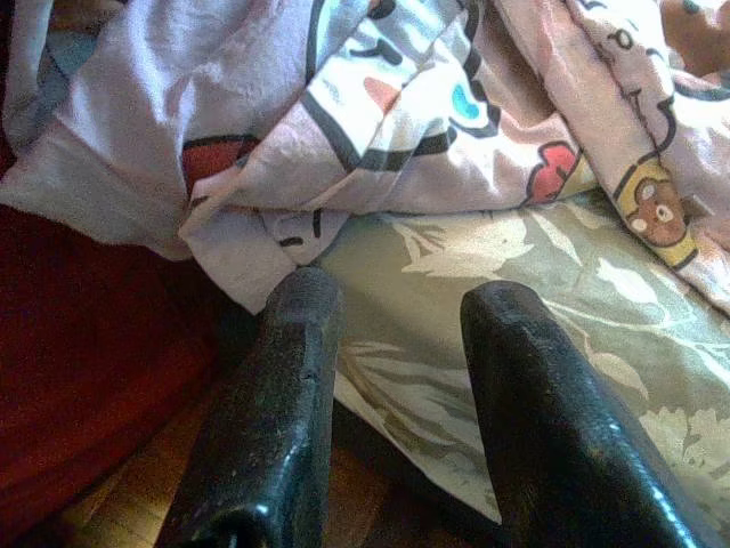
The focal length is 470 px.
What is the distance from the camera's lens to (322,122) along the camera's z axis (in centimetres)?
22.0

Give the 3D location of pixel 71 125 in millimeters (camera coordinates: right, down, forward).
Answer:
(-144, -73, 225)

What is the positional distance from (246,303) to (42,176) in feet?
0.405

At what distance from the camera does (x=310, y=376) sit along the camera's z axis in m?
0.064

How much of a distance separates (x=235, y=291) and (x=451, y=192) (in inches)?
5.56

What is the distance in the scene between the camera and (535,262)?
0.297m

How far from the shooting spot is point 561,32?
307 mm

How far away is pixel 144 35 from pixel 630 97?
29.7 cm

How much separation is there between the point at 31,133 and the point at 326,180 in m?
0.173

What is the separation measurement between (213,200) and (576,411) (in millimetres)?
191

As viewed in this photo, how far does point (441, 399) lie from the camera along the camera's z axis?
336mm

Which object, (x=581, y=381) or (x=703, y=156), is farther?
(x=703, y=156)

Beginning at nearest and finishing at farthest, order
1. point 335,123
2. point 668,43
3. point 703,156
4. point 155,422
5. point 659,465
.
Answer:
1. point 659,465
2. point 335,123
3. point 703,156
4. point 668,43
5. point 155,422

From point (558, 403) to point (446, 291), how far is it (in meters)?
0.233

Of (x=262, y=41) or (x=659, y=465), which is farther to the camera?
(x=262, y=41)

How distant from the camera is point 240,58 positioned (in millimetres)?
245

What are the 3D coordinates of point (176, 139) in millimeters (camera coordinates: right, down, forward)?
(-97, -69, 237)

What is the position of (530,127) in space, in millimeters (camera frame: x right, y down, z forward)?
(109, -97, 306)

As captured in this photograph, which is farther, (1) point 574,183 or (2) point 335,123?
(1) point 574,183

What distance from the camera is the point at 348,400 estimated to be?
410 mm

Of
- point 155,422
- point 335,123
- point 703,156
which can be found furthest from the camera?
point 155,422

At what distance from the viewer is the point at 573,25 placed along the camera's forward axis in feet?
1.008

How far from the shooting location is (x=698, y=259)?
31.1cm
